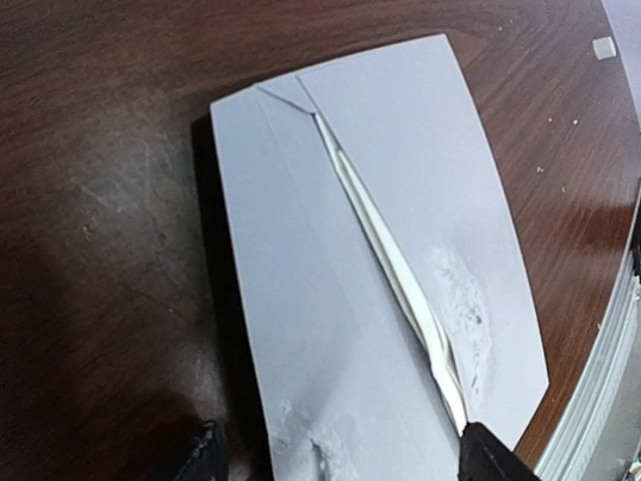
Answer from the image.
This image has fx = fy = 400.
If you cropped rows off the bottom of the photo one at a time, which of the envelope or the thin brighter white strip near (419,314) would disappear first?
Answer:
the thin brighter white strip
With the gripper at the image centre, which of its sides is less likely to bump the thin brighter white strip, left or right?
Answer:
left
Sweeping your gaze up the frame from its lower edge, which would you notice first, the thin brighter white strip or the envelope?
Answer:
the thin brighter white strip
